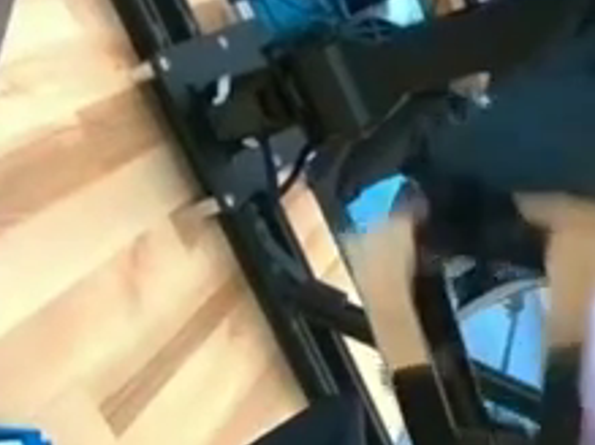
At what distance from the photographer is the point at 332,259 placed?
0.87 meters

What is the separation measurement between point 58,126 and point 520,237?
0.51 m

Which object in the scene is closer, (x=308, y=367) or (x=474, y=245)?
(x=474, y=245)

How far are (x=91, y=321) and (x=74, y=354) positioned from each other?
0.094 ft

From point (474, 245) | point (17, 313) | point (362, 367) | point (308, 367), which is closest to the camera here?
point (474, 245)

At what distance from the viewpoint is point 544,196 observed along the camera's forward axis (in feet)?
0.33

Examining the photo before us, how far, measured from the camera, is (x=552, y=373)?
0.09 meters

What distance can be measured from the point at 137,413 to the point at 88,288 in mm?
80

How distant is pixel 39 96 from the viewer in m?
0.57

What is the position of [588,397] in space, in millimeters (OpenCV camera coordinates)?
(32, 19, 93)

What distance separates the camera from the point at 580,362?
9.2 centimetres

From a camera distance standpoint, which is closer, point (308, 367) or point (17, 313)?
point (17, 313)

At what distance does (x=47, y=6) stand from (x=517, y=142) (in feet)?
1.80

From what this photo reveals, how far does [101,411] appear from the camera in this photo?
0.53 m

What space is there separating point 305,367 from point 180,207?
17.3 centimetres

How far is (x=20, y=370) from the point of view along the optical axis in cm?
48.9

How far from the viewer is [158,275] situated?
0.62 m

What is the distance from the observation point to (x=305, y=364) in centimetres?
74.1

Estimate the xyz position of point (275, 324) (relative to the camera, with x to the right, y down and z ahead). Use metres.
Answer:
(-0.015, 0.084, 0.735)

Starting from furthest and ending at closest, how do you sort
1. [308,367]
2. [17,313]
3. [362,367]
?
[362,367], [308,367], [17,313]

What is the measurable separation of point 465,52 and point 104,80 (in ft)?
0.81

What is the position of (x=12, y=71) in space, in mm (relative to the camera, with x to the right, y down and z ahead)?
(-160, -86, 561)
